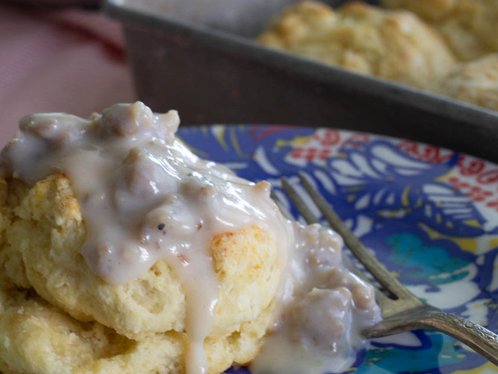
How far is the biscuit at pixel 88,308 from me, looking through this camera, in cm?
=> Its depth is about 35.4 centimeters.
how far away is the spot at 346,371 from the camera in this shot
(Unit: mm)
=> Maybe 366 millimeters.
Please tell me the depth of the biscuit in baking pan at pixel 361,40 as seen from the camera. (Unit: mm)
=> I'd estimate 519 millimeters.
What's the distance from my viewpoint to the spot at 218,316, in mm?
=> That's 355 millimeters.
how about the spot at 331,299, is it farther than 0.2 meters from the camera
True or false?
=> True
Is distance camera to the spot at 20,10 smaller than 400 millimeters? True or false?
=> False
